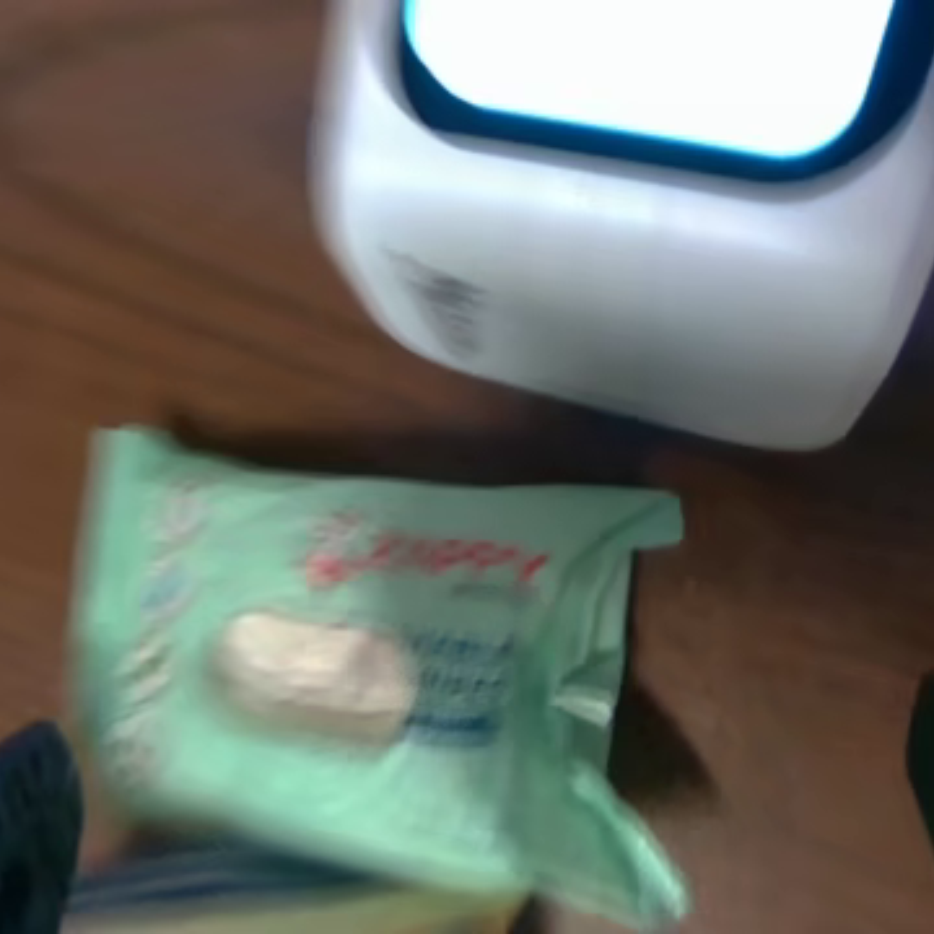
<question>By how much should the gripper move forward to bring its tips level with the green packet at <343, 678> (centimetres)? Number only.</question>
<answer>6.6</answer>
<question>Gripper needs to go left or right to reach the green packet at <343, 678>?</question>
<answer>left</answer>
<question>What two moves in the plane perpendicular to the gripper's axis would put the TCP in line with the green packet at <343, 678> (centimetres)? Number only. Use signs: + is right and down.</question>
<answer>-2.5, 4.0</answer>
